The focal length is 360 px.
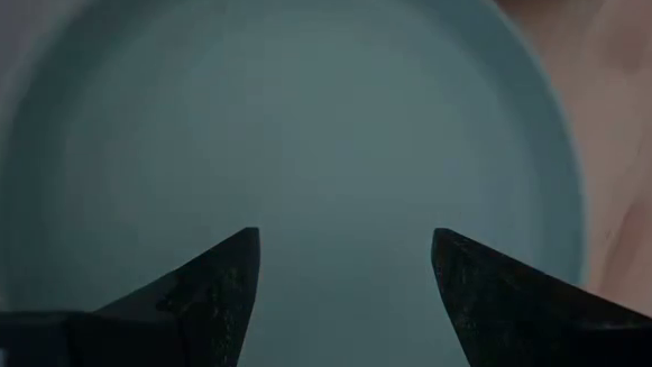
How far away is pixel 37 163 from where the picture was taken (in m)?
0.114

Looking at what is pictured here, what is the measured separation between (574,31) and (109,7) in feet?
1.292

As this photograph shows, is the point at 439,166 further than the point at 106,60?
Yes

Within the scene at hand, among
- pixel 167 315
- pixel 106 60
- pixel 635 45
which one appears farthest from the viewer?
pixel 635 45

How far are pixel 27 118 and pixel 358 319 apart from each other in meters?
0.142

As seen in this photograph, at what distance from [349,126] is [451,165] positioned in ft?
0.163

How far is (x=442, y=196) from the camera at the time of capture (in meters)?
0.166

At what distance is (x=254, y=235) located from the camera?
0.100m

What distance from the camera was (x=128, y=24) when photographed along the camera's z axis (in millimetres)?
124

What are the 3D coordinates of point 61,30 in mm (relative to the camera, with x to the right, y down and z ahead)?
(-80, -46, 108)

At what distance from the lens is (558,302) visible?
64 mm

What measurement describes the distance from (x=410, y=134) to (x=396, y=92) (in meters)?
0.020

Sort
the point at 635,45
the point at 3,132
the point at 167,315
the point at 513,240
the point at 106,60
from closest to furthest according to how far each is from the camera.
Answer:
the point at 167,315
the point at 3,132
the point at 106,60
the point at 513,240
the point at 635,45

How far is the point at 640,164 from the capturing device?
341 millimetres

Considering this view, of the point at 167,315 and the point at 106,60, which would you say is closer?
the point at 167,315

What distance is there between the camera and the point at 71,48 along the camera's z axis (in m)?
0.112

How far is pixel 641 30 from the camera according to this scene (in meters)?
0.353

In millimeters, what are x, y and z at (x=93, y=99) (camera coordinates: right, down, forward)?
(-82, -30, 125)

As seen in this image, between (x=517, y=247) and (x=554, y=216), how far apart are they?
0.062 ft

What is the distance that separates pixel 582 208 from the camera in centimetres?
13.9

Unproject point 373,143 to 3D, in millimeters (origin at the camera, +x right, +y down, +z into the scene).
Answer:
(21, -18, 166)

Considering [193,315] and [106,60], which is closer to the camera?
[193,315]
